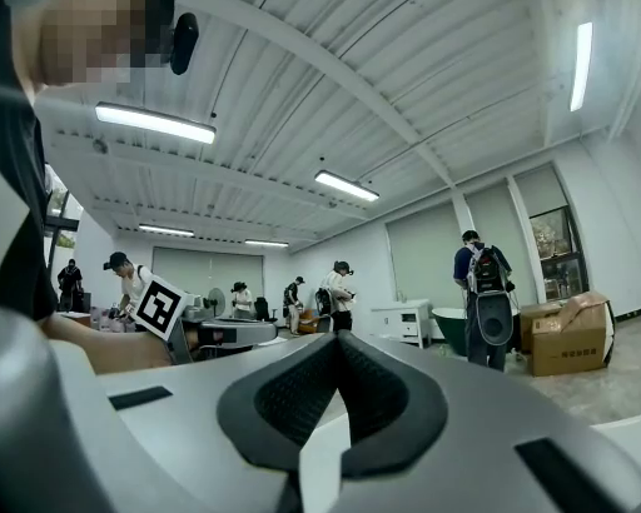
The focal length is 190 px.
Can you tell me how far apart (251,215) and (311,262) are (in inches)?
85.29

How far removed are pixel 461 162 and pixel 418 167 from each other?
726 millimetres

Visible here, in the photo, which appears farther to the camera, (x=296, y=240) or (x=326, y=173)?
(x=296, y=240)

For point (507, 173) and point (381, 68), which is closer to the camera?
point (381, 68)

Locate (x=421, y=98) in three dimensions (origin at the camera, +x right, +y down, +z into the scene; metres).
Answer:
(0.964, -1.571, 1.351)

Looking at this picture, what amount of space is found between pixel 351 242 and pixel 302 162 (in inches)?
98.38

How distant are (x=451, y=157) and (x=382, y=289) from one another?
2.78 meters

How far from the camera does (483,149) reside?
1921 mm

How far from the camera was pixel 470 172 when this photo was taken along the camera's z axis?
7.663 feet

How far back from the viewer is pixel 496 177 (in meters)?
2.13

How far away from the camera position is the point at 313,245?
539.1 centimetres

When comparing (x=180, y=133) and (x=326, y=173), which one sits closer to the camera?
(x=180, y=133)

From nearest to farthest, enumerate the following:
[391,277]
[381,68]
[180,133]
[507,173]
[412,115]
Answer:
[381,68] < [180,133] < [412,115] < [507,173] < [391,277]

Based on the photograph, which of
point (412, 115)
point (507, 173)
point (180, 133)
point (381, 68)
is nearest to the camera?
point (381, 68)

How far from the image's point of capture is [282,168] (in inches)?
97.10

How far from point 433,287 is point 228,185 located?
3.90 m

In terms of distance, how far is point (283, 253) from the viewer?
5129mm

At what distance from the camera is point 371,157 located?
7.559 feet

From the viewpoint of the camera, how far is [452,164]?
2354 millimetres

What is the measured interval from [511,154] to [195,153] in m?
4.42

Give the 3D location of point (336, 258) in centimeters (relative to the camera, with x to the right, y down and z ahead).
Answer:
(39.6, 5.0, 481.1)

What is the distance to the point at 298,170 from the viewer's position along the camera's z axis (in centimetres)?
255.7

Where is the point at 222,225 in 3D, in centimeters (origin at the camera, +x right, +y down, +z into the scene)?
(-216.0, -64.4, 393.9)
